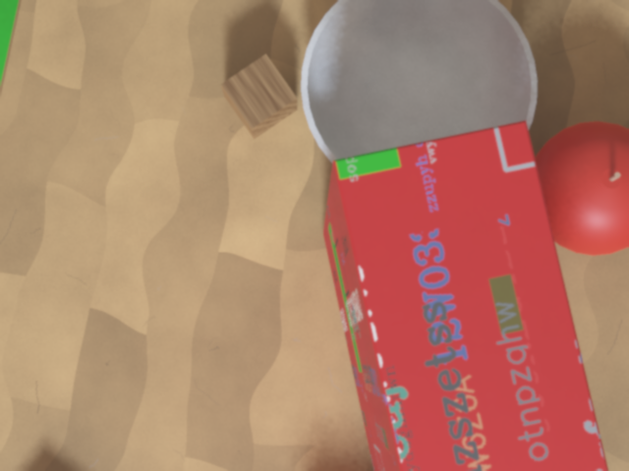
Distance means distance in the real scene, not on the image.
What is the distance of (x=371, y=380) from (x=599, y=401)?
0.656 feet

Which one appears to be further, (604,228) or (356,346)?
(604,228)

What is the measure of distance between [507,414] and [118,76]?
12.35 inches

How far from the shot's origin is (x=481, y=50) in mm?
585

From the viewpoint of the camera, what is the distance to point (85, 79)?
1.944ft

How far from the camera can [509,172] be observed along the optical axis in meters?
0.371

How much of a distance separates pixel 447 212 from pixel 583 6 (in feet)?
0.897

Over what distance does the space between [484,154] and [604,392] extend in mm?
248

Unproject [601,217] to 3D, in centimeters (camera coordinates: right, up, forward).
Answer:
(13.2, 0.8, 53.1)

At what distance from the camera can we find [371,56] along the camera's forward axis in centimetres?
59.1

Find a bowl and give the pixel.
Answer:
(414, 73)

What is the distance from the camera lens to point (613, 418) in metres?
0.576

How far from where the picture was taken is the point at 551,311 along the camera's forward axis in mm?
366

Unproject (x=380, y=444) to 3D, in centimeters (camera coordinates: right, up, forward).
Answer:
(2.6, -8.1, 44.7)

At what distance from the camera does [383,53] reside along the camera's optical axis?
0.591 m

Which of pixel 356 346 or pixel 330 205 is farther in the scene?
pixel 356 346

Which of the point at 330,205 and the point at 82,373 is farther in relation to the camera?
the point at 82,373

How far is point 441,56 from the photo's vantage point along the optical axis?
0.591 meters
